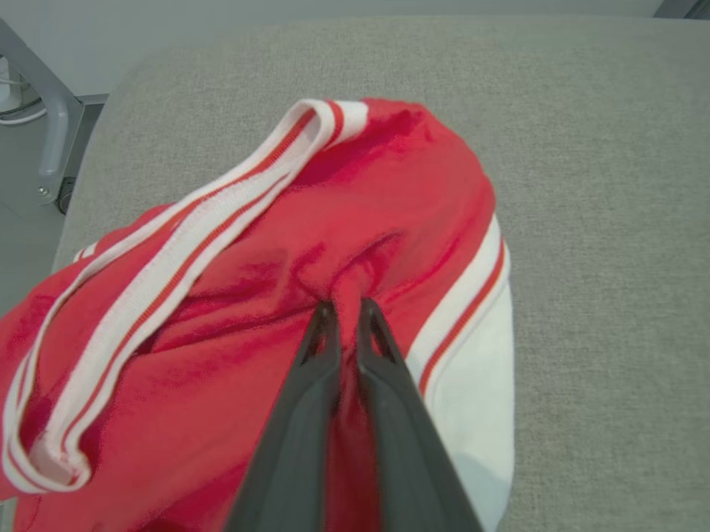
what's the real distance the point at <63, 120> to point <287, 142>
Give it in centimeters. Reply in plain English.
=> The point at <63, 120> and point <287, 142> sit about 68.2 centimetres from each other.
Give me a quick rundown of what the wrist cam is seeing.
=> A dark two-fingered gripper is pinching a fold of red fabric with white and red striped trim. The fabric lies crumpled on a grey surface. A grey metal frame piece and a bit of cable show at the upper left.
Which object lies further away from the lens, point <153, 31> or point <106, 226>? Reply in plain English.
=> Out of point <153, 31> and point <106, 226>, the one further from the camera is point <153, 31>.
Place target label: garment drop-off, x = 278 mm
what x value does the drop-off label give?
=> The label gives x = 278 mm.
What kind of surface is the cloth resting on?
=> It's resting on a flat grey surface with a speckled, fabric-like texture.
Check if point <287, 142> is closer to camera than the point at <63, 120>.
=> Yes
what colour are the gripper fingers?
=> Dark grey
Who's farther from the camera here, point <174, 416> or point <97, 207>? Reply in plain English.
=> Measured from the camera, the farther of point <174, 416> and point <97, 207> is point <97, 207>.
